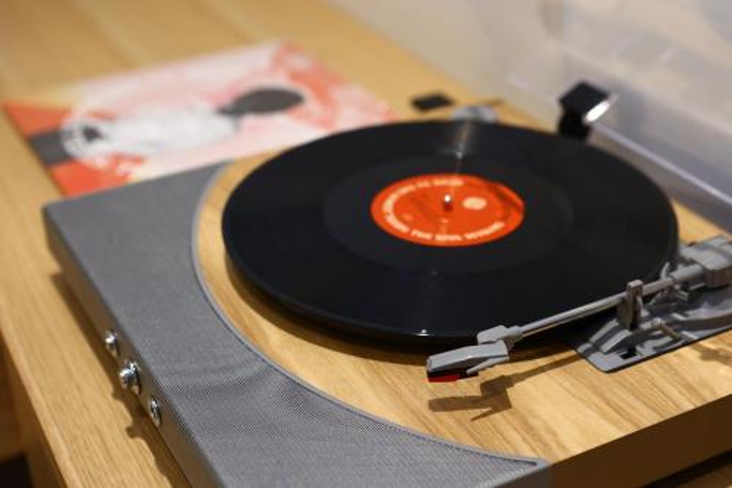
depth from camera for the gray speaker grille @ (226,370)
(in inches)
approx. 39.8 inches

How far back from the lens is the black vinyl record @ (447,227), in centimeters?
approx. 109.4 centimeters

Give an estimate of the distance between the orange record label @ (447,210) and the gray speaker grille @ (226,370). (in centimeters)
approx. 19.9 centimeters

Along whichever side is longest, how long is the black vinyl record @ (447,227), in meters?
approx. 0.293 meters

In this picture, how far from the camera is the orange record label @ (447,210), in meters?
approx. 1.113 meters

